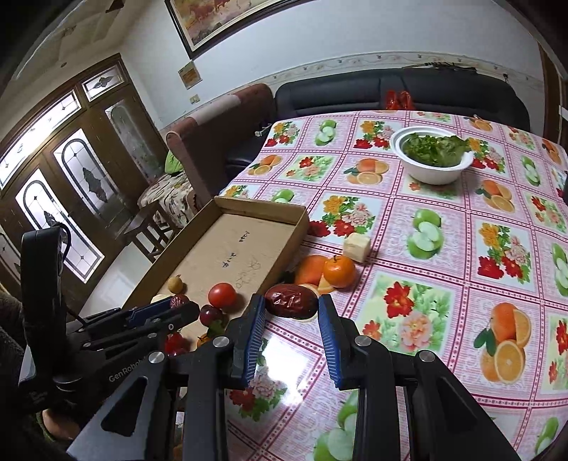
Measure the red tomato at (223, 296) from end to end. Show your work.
Real size ≈ 3.1 cm
Edge pixels: (213, 286), (231, 305)
Apparent size = sqrt((231 - 213)^2 + (305 - 286)^2) = 26 px
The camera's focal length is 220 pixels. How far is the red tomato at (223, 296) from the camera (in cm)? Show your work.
Depth = focal length * real size / apparent size = 220 * 3.1 / 26 = 26.2 cm
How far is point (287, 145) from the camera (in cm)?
51.4
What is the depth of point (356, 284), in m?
0.24
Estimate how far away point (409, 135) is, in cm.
31.8
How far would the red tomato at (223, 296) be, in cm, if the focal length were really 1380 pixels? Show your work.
Depth = focal length * real size / apparent size = 1380 * 3.1 / 26 = 164.5 cm
